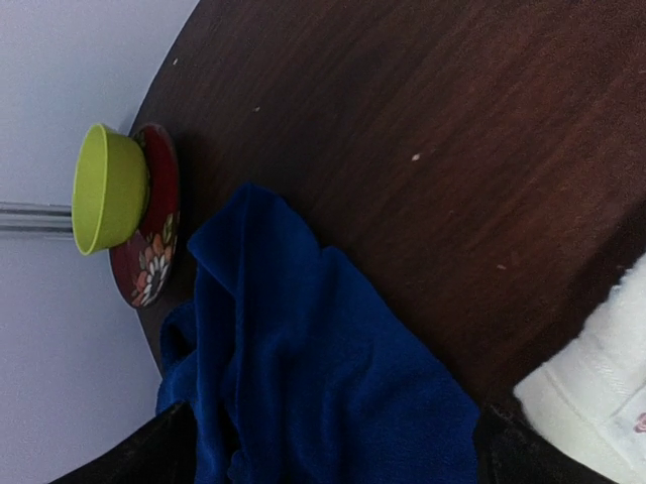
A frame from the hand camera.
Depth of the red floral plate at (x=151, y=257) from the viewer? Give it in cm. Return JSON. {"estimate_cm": 25.6}
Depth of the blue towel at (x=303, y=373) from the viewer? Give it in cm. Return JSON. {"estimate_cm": 14.7}
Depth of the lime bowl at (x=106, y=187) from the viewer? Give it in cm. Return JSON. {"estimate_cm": 20.2}
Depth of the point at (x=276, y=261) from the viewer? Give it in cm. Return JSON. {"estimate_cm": 15.6}
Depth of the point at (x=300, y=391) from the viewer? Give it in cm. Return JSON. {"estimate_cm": 14.5}
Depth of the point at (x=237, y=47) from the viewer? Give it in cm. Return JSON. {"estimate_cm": 20.7}
